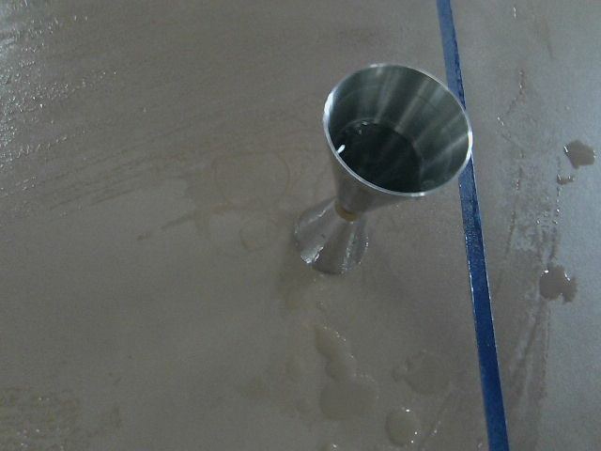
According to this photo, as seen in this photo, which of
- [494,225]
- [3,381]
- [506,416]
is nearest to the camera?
[3,381]

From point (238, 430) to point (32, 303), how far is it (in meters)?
0.12

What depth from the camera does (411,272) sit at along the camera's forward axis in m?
0.24

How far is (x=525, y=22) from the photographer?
1.022 ft

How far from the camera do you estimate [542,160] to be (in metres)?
0.28

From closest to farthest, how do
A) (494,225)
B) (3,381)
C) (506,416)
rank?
(3,381)
(506,416)
(494,225)

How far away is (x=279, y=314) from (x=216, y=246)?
49 millimetres

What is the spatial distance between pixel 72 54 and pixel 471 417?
0.990ft

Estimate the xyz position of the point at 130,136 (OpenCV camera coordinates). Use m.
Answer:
(-0.096, -0.052, 0.247)

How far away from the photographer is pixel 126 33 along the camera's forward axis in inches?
10.57

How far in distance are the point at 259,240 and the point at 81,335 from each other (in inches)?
3.90

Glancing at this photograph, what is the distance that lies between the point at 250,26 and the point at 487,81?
6.32 inches

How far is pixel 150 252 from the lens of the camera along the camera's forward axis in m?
0.23

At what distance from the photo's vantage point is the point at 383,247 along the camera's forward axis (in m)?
0.24

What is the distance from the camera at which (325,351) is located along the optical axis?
8.76 inches

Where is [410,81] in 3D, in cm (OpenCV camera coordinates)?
(3.7, -4.9, 14.6)

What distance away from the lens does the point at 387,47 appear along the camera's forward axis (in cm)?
28.9

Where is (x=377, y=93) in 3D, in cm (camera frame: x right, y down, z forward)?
(2.6, -4.7, 15.1)

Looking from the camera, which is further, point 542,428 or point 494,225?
point 494,225

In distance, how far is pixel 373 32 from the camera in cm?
29.2

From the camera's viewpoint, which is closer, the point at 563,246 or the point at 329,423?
the point at 329,423

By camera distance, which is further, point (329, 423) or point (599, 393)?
point (599, 393)
